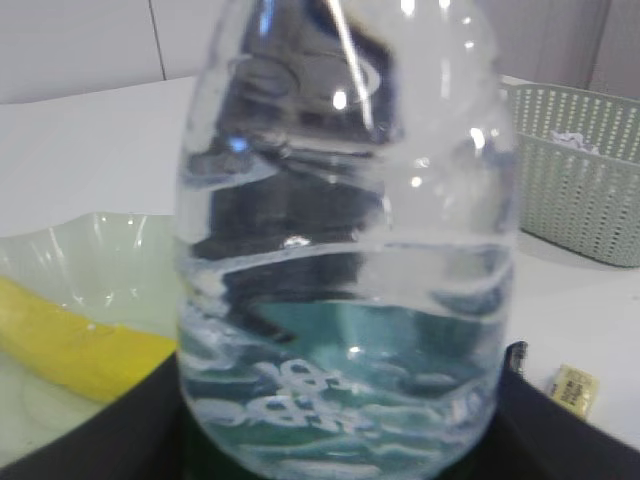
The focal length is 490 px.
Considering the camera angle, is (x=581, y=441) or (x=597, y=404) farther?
(x=597, y=404)

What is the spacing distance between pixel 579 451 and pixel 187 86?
88.3 cm

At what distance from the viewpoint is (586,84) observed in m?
1.911

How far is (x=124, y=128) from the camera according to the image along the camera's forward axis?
2.253 ft

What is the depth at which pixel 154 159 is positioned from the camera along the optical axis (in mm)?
596

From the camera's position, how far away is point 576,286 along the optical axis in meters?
0.382

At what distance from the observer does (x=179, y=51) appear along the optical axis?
903mm

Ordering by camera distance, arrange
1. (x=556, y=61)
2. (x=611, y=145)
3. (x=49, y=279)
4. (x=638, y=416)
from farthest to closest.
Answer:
(x=556, y=61)
(x=611, y=145)
(x=49, y=279)
(x=638, y=416)

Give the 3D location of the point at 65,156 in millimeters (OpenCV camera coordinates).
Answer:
(-311, -82, 604)

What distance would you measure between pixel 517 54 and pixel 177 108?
1203mm

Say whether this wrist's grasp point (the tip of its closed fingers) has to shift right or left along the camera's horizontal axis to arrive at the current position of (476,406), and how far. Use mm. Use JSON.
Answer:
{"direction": "right", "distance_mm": 25}

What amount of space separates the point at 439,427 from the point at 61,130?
2.331 ft

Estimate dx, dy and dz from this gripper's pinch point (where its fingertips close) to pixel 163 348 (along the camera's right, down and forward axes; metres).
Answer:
(-0.084, 0.033, 0.136)

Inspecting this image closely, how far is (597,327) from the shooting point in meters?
0.343

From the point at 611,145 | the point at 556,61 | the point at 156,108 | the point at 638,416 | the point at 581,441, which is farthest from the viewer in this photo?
the point at 556,61

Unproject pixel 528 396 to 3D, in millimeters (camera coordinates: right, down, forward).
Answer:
(35, 29, 83)

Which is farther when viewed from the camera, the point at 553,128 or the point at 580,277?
the point at 553,128

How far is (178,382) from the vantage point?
0.289 ft

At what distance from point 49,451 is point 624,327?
14.65 inches

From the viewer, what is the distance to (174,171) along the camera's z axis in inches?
22.36

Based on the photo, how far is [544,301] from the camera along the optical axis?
36.8 cm

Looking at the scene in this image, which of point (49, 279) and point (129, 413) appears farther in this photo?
point (49, 279)

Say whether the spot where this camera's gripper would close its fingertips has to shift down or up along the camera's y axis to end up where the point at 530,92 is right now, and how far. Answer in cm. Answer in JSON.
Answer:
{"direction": "up", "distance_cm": 17.3}

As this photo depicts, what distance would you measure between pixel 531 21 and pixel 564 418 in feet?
5.577

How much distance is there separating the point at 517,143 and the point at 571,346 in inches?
6.64

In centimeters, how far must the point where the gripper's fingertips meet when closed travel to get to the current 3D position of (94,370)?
19.3

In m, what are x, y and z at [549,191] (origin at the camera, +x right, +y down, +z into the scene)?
(0.187, -0.026, 0.404)
